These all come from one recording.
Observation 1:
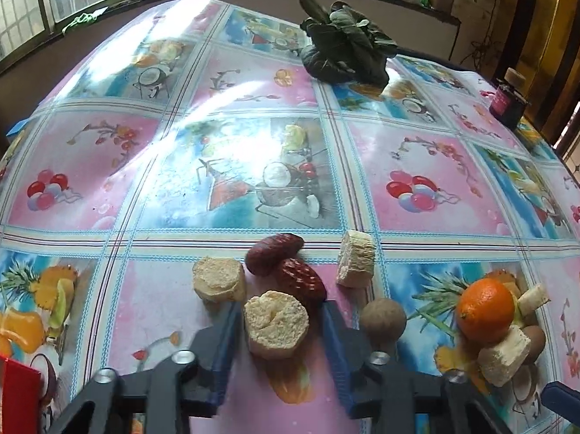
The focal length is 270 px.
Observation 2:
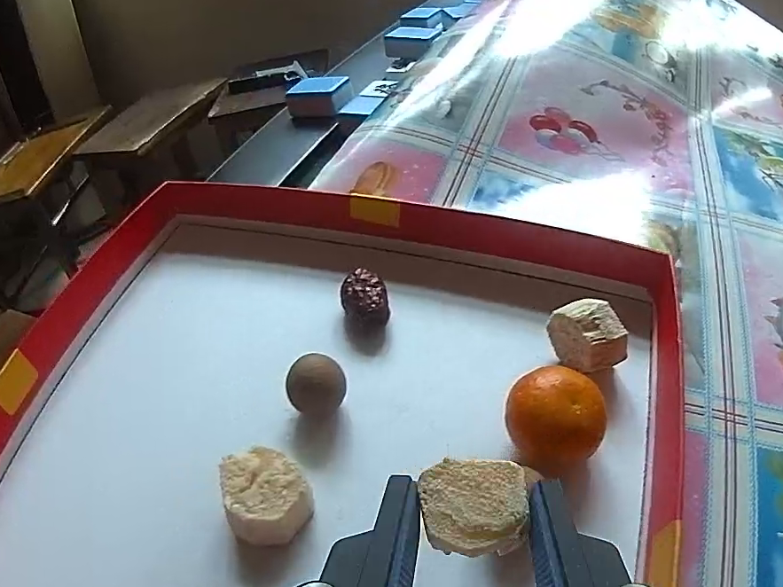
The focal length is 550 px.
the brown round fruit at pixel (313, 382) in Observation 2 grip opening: 21 mm.
